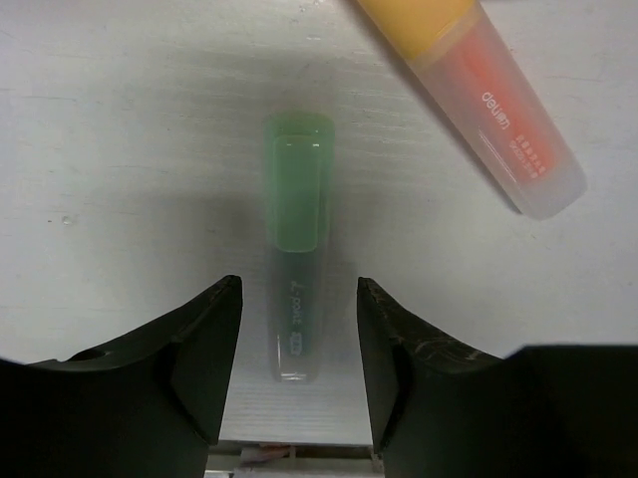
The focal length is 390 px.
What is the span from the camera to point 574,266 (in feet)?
0.535

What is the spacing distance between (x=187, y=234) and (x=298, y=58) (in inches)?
2.99

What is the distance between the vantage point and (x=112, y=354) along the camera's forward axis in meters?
0.074

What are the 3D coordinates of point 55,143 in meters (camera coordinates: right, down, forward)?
(-0.088, -0.034, 0.133)

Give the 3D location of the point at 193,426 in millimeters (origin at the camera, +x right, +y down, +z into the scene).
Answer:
(-28, 44, 92)

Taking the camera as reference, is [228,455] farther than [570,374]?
Yes

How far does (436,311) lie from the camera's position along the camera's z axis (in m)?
0.173

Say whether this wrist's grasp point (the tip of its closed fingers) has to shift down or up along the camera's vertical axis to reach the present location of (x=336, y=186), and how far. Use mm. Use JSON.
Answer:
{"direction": "up", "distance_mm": 37}

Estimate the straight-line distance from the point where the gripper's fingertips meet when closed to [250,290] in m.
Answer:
0.026

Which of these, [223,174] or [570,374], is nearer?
[570,374]

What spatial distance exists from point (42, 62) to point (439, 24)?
0.119 metres

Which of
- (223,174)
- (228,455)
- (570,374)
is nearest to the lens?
(570,374)

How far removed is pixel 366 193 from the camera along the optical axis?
0.145 metres

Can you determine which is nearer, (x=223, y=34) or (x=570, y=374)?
(x=570, y=374)

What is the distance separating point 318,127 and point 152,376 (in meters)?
0.086

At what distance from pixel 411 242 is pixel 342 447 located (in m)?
0.141

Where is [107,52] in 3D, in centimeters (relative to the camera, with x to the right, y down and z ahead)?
(-6.3, -5.9, 12.0)

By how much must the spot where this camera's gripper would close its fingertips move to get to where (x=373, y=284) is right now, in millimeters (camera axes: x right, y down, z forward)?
(26, -3, -16)

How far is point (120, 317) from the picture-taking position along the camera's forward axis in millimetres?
171

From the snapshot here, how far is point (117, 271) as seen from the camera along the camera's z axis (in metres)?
0.159

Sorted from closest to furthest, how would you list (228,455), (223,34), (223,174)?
(223,34) < (223,174) < (228,455)

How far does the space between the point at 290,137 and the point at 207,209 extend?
1.78 inches

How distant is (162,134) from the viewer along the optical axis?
0.132 m

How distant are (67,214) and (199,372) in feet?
0.302

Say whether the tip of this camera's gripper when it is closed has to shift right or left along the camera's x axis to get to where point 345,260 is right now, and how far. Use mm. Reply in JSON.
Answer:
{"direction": "right", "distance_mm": 19}

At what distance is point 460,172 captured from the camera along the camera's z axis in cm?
14.1

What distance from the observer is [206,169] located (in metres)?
0.139
